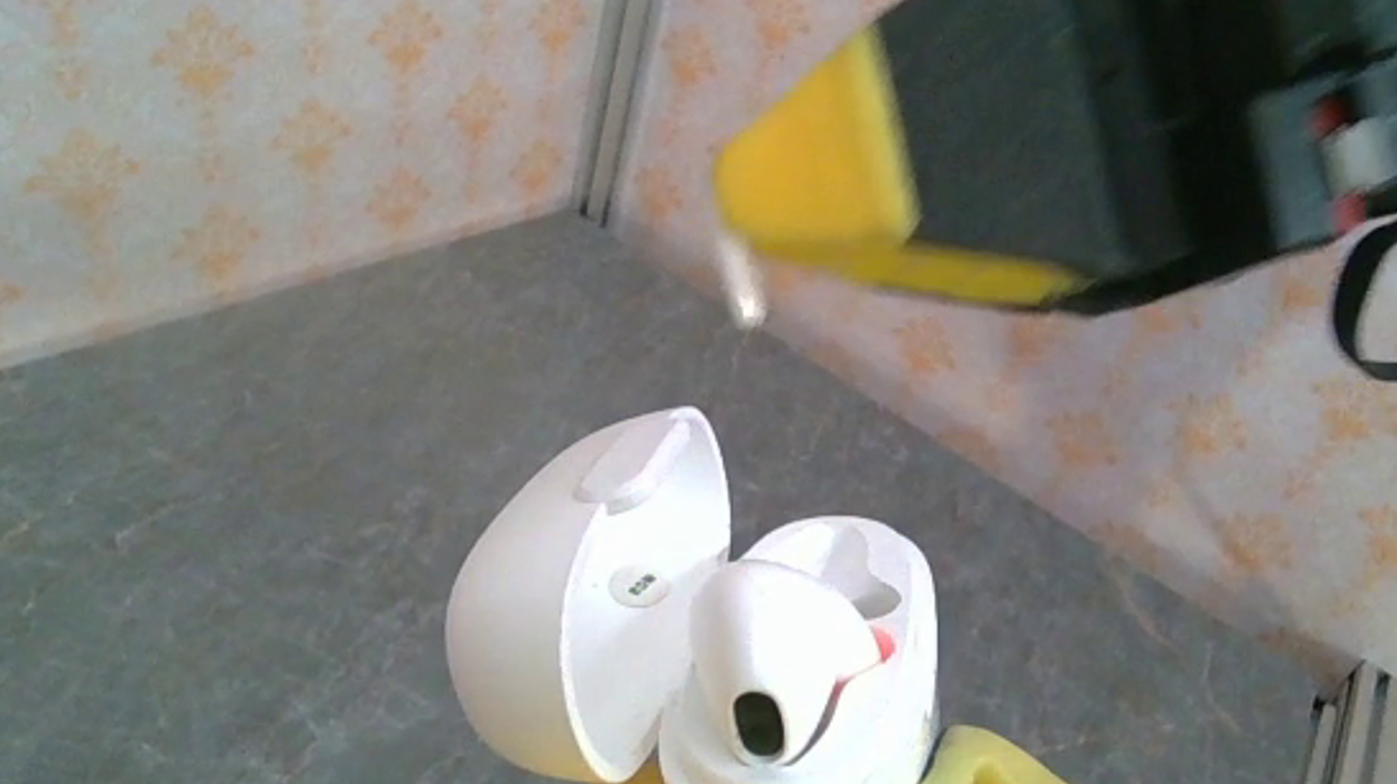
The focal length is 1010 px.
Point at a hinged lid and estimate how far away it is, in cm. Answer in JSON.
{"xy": [570, 644], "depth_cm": 7.2}
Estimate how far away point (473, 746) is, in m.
0.46
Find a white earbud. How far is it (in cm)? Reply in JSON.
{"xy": [780, 639], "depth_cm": 7.3}
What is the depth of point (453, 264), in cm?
77.3
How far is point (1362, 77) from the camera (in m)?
0.14
